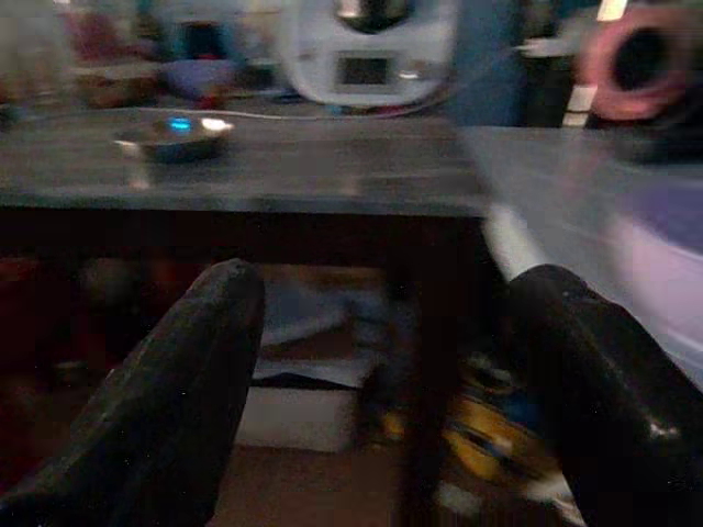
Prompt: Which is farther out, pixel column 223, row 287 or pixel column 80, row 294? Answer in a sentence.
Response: Of pixel column 223, row 287 and pixel column 80, row 294, the more distant from the viewpoint is pixel column 80, row 294.

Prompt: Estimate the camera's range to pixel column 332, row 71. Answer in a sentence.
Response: From the viewpoint of this photo, pixel column 332, row 71 is 68.9 centimeters away.

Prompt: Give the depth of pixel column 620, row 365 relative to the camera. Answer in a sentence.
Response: From the viewpoint of this photo, pixel column 620, row 365 is 6.5 centimeters away.

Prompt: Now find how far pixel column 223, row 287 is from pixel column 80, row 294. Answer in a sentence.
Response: The distance of pixel column 80, row 294 from pixel column 223, row 287 is about 90.3 centimeters.

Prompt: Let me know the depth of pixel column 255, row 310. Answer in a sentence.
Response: Pixel column 255, row 310 sits 9.3 centimeters from the camera.

